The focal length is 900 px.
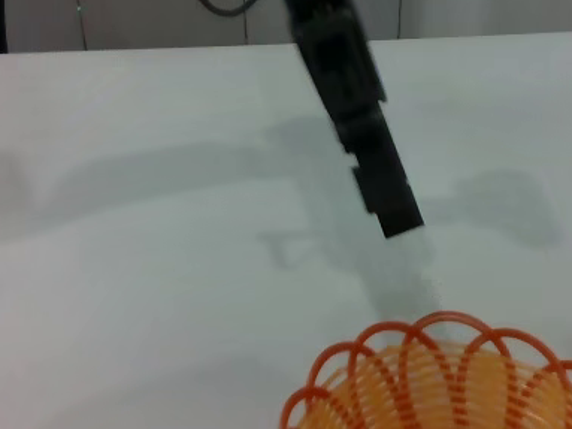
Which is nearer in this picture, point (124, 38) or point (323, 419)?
point (323, 419)

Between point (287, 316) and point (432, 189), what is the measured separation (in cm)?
16.8

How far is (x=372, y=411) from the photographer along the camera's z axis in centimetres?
34.9

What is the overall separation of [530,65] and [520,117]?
11.6cm

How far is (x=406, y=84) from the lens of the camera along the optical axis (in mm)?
739

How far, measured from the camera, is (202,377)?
0.427 meters

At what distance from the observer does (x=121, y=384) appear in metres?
0.422

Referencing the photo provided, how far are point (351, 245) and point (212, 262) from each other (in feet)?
0.266

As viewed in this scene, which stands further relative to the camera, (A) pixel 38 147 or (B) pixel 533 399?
(A) pixel 38 147

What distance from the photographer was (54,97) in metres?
0.697

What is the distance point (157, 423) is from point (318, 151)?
27.8 cm

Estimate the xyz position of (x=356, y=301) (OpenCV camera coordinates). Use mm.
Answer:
(37, 46, 479)

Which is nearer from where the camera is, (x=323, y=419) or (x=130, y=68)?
(x=323, y=419)

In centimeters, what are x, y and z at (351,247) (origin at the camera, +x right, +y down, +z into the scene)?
(3.8, 1.9, 52.4)

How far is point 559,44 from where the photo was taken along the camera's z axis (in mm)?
833

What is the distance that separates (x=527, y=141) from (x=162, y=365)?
0.345m

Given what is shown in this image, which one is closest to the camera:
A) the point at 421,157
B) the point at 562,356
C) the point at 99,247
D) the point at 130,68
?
the point at 562,356

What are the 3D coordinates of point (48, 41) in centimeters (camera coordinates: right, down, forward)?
(-47.0, -34.5, 187.4)

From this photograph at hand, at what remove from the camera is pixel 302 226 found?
543 millimetres

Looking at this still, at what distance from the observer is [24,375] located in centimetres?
42.7

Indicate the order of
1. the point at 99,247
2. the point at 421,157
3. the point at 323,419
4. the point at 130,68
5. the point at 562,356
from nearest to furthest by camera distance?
the point at 323,419
the point at 562,356
the point at 99,247
the point at 421,157
the point at 130,68

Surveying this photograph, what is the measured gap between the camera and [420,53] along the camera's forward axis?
802mm
